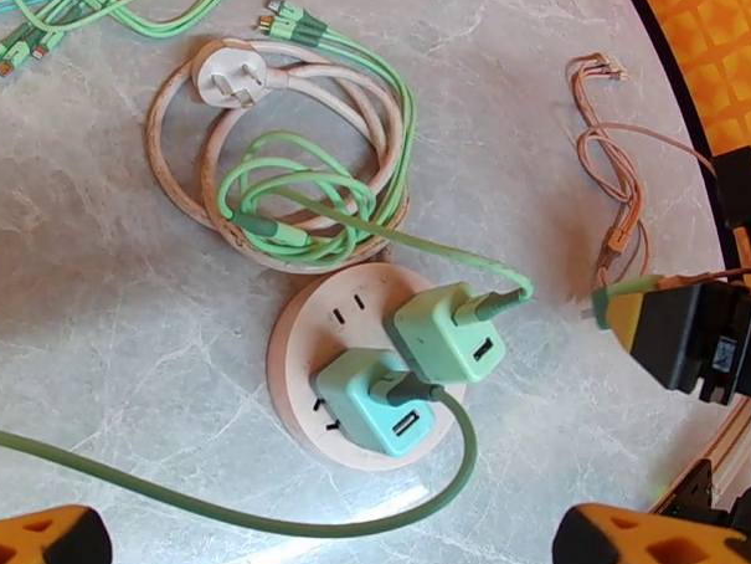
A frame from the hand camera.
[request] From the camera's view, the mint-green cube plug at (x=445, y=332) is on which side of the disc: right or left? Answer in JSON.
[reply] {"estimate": "right"}
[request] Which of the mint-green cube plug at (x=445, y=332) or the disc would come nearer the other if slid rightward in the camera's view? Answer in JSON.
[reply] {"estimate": "the disc"}
